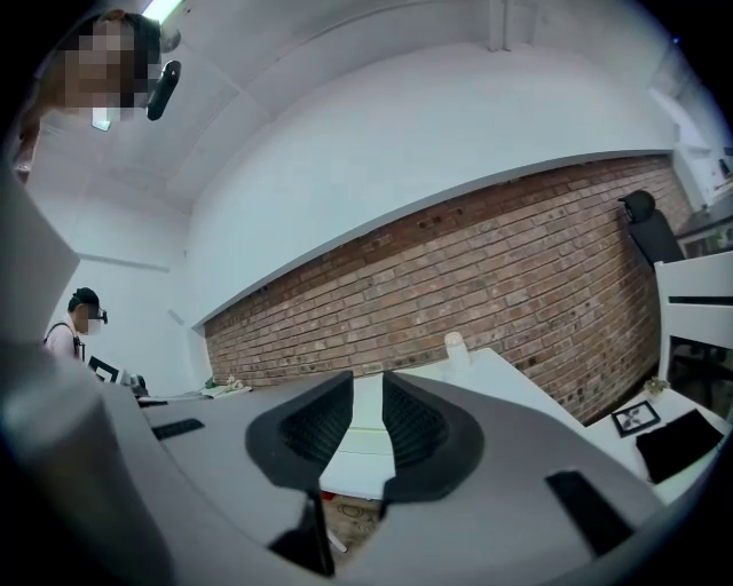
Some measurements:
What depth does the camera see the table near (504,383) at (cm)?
About 34.3 centimeters
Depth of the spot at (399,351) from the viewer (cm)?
About 76.5 centimeters
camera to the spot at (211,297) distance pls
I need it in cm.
About 117.5 centimeters
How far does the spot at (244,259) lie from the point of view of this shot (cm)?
About 102.0 centimeters
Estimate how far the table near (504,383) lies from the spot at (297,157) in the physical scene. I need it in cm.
About 152.3 centimeters
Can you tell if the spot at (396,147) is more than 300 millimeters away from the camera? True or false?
True
